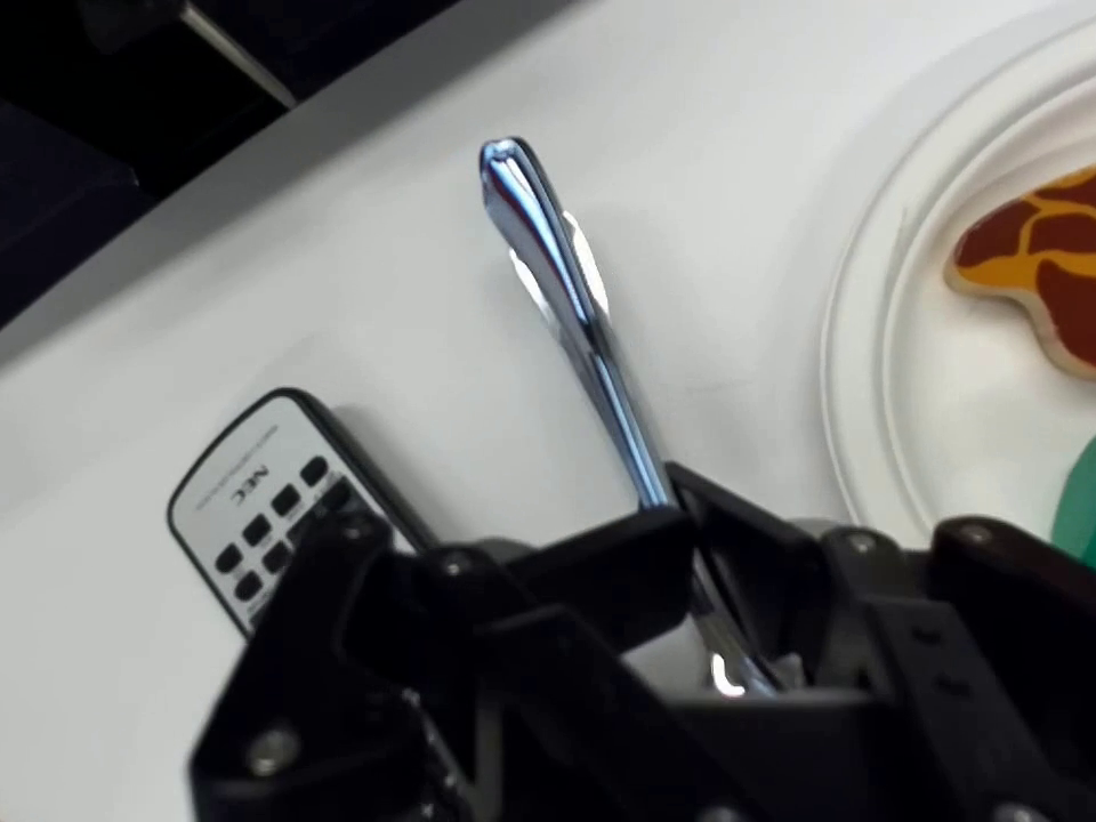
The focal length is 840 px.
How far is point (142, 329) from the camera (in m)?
0.248
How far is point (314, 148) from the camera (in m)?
0.238
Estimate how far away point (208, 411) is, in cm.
23.8
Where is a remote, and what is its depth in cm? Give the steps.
Position in the image: (281, 475)
Endpoints: (204, 579), (367, 457)
Size in the image = sqrt((367 - 204)^2 + (579 - 457)^2) = 204 px
Physical size: about 5.1 cm
Distance from the camera = focal length * physical size / size in the image = 840 * 5.1 / 204 = 21.0 cm
